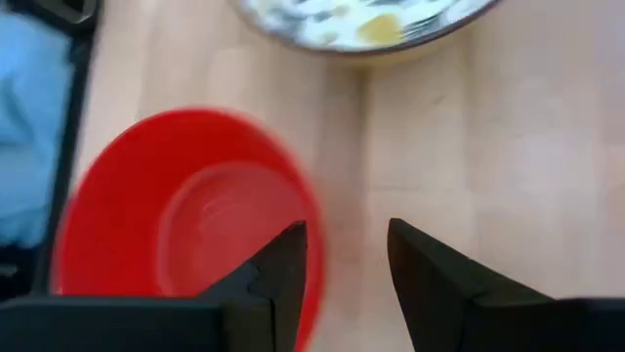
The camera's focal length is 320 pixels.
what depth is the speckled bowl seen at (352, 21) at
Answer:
~15.1 centimeters
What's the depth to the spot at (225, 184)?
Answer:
~16.8 centimeters
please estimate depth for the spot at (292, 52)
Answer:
~17.1 centimeters
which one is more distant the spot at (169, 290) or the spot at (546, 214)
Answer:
the spot at (169, 290)
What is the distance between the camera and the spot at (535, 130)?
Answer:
~13.5 centimeters
